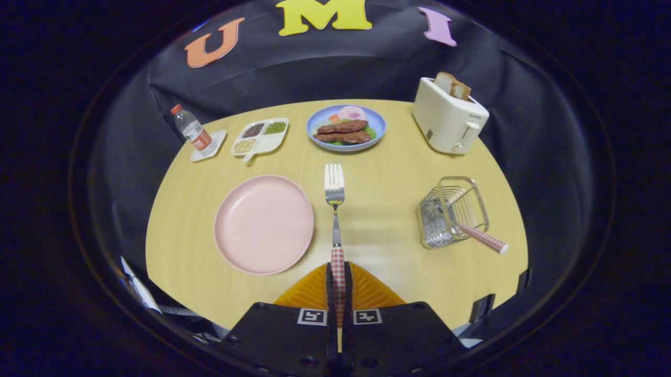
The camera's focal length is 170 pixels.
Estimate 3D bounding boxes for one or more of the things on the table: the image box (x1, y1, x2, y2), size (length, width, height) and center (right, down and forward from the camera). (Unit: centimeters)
- pink plate: [213, 175, 314, 275], [21.9, 20.7, 2.0], [-14.2, 7.3, 28.7] cm

